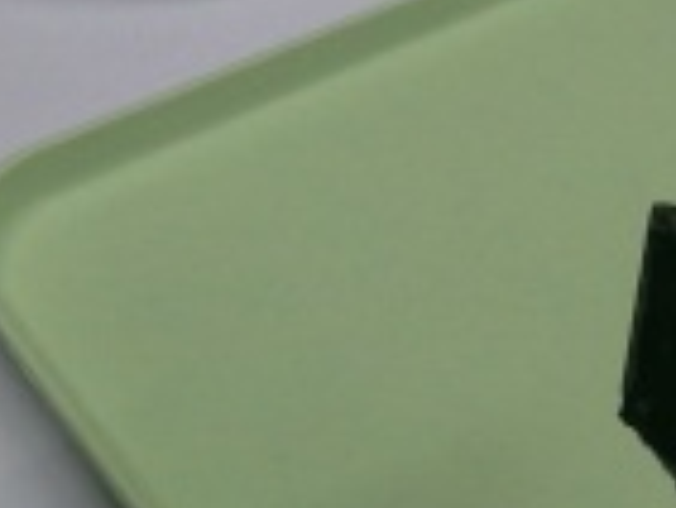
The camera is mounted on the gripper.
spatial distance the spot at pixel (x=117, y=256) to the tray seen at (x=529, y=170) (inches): 4.2
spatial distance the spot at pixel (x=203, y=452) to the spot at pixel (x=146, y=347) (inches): 1.1
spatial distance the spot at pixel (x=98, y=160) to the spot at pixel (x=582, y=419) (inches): 4.9
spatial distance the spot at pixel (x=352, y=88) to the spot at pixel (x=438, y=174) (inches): 1.6
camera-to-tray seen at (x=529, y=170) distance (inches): 10.5
